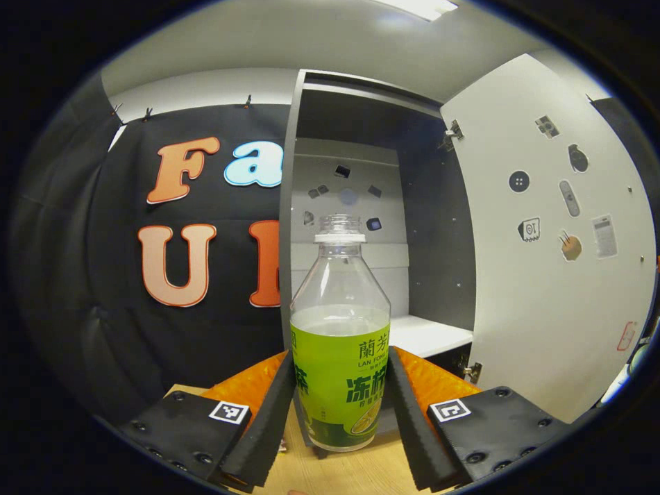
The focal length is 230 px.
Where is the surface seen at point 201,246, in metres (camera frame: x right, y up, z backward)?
(-0.431, 0.007, -0.656)

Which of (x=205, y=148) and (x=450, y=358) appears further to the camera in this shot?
(x=205, y=148)

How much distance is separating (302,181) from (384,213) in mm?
261

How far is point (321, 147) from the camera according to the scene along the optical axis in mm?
639

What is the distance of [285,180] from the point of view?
0.280 metres

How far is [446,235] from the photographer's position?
454mm

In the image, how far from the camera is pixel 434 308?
478mm

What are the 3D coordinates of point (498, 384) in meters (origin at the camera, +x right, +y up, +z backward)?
(0.286, -0.267, -0.223)

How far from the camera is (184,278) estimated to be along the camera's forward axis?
63.0 centimetres

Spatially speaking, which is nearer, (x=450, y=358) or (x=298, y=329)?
(x=298, y=329)

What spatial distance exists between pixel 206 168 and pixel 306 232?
1.710ft

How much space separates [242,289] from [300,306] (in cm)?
61.7

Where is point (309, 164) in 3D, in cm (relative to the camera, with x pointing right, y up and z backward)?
(-6.4, 28.3, -62.1)

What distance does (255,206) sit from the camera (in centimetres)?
71.7

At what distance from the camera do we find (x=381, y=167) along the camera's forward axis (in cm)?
66.7

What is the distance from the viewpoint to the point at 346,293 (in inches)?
4.32

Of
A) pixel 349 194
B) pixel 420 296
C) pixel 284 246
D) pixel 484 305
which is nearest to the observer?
pixel 284 246

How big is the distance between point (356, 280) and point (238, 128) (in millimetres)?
979

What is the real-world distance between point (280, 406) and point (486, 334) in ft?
1.240

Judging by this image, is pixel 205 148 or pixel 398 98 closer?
pixel 398 98

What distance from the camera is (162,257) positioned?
621 millimetres

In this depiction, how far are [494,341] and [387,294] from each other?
34.1 cm

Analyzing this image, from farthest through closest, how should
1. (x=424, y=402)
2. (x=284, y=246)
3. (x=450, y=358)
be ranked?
(x=450, y=358)
(x=284, y=246)
(x=424, y=402)
